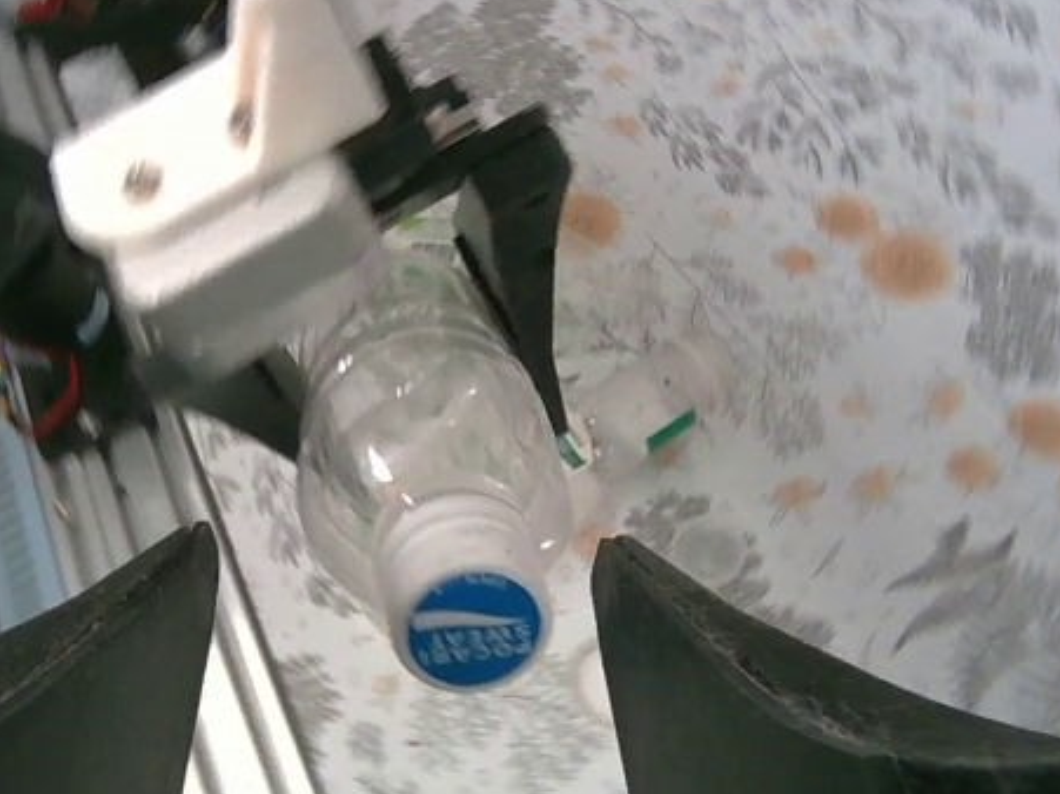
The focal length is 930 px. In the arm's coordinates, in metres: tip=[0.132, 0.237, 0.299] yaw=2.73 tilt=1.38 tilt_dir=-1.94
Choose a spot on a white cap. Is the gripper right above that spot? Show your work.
White cap: pixel (464, 595)
Spot straight below the gripper: (418, 576)
Offset right in the picture ~ 0.007 m
Offset up in the picture ~ -0.003 m
Picture right, in the arm's axes = (cos(yaw), sin(yaw)) = (cos(2.73), sin(2.73)) = (-0.916, 0.400)
Picture up, in the arm's axes = (-sin(yaw), cos(yaw)) = (-0.400, -0.916)
Move = offset right * picture right + offset up * picture up = 0.007 * (-0.916, 0.400) + (-0.003) * (-0.400, -0.916) = (-0.005, 0.006) m
New position = tip + move = (0.132, 0.237) + (-0.005, 0.006) = (0.127, 0.243) m
Length of the move = sqrt((-0.005)**2 + 0.006**2) = 0.008 m
Lined up (within 0.02 m)? 0.008 < 0.02, so yes
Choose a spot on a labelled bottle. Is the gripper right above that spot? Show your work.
Labelled bottle: pixel (433, 478)
Spot straight below the gripper: (418, 576)
Offset right in the picture ~ 0.000 m
Offset up in the picture ~ 0.025 m
Picture right, in the arm's axes = (cos(yaw), sin(yaw)) = (cos(2.73), sin(2.73)) = (-0.916, 0.400)
Picture up, in the arm's axes = (-sin(yaw), cos(yaw)) = (-0.400, -0.916)
Move = offset right * picture right + offset up * picture up = 0.000 * (-0.916, 0.400) + 0.025 * (-0.400, -0.916) = (-0.010, -0.023) m
New position = tip + move = (0.132, 0.237) + (-0.010, -0.023) = (0.122, 0.214) m
Length of the move = sqrt((-0.010)**2 + (-0.023)**2) = 0.025 m
Lined up (within 0.02 m)? 0.025 >= 0.02, so no
